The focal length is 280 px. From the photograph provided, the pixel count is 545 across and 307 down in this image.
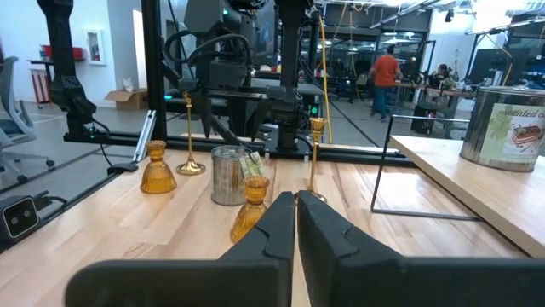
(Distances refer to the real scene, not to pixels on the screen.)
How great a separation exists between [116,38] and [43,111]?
1.789m

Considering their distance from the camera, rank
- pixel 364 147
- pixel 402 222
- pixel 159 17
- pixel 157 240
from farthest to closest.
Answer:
pixel 364 147, pixel 159 17, pixel 402 222, pixel 157 240

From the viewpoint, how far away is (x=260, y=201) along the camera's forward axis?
0.392 m

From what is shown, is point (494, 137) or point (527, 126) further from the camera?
point (494, 137)

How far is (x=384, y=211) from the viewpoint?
1.678 ft

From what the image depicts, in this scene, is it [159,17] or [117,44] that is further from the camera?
[117,44]

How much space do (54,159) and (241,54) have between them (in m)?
3.213

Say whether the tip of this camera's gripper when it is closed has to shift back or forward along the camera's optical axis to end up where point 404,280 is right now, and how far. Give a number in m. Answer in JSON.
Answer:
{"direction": "back", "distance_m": 0.073}

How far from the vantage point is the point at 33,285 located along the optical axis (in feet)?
0.998

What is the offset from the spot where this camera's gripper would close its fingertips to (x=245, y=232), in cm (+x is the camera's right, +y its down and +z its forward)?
(-4.6, 9.1, 28.4)

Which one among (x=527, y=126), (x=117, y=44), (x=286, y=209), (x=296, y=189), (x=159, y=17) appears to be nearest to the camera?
(x=286, y=209)

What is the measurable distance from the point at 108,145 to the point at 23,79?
5135 millimetres

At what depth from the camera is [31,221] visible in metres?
0.387

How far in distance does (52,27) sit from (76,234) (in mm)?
557

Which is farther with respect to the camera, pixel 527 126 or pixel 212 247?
pixel 212 247

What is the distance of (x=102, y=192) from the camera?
520mm

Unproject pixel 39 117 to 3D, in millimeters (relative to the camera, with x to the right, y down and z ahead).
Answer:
(-3698, -609, 4381)

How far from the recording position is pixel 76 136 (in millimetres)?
779

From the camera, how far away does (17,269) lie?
32.4cm

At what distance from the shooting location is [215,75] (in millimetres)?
433

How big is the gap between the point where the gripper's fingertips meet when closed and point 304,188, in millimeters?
488

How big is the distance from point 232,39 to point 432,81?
546.5 centimetres

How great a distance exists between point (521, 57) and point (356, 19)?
2616mm

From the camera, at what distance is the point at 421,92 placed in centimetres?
510.2

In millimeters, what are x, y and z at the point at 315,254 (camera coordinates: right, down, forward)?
(13, 28, 77)

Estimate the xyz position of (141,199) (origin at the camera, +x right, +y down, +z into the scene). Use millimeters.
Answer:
(-234, 81, 500)

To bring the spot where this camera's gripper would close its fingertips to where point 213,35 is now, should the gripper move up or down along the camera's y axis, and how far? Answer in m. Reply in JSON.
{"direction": "up", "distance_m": 0.195}
